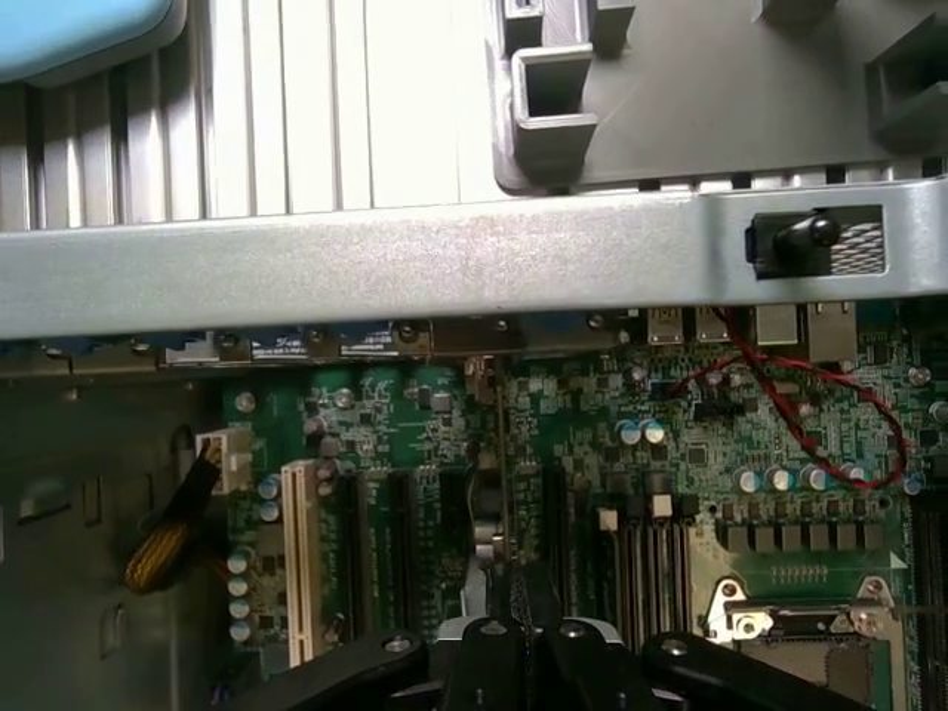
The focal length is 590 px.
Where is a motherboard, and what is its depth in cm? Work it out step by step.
Location: (637, 465)
Endpoints: (222, 495), (938, 508)
Apparent size = √((938 − 222)² + (508 − 495)²) = 716 px
Real size ≈ 28.8 cm
Depth = focal length × real size ÷ apparent size = 590 × 28.8 ÷ 716 = 23.7 cm
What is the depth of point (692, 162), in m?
0.25
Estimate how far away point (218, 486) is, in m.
0.22
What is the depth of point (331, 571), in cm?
24.2
